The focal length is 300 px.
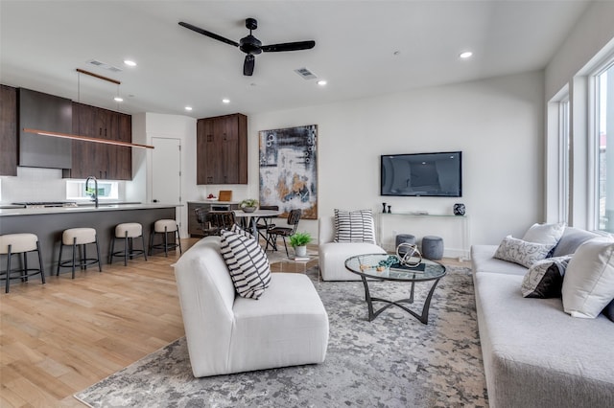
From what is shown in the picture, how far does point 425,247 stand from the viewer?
495 centimetres

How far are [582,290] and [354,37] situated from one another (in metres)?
3.18

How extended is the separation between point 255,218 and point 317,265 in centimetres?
146

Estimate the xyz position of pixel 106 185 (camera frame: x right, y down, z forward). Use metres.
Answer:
(-4.59, -0.43, 6.95)

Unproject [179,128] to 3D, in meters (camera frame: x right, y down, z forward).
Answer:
(-3.01, -1.78, 7.17)

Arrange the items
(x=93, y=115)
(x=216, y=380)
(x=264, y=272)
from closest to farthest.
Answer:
(x=216, y=380) → (x=264, y=272) → (x=93, y=115)

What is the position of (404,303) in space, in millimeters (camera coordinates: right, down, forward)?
(940, 958, 2920)

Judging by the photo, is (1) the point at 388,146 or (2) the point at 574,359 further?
(1) the point at 388,146

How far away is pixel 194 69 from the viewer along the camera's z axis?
174 inches

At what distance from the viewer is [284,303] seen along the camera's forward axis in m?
1.92

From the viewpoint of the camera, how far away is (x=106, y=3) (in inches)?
113

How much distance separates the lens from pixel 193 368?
1.76m

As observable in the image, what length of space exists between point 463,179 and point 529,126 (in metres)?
1.16

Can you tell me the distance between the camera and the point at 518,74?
15.0 ft

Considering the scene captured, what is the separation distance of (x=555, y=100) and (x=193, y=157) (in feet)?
22.9

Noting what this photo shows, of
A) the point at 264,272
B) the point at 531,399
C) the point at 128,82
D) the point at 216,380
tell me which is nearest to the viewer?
the point at 531,399

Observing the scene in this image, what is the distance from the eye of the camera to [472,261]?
10.9ft

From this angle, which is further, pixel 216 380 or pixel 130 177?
pixel 130 177

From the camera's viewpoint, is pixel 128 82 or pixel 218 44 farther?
pixel 128 82

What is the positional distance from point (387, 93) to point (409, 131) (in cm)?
83

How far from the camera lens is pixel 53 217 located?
4098 millimetres

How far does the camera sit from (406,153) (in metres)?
5.41

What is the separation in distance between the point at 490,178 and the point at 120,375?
5.24 metres
